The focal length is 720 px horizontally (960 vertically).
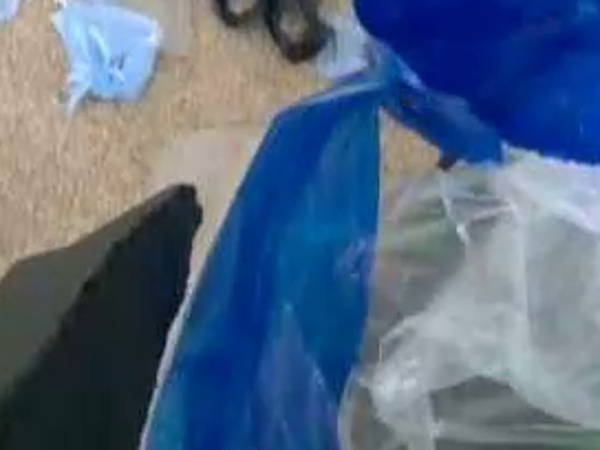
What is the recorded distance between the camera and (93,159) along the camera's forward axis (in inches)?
16.74

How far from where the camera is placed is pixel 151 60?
458 mm

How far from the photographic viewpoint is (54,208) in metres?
0.407

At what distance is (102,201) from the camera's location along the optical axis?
41.8cm

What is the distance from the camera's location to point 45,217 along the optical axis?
15.90 inches

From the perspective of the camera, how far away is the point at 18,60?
17.03 inches
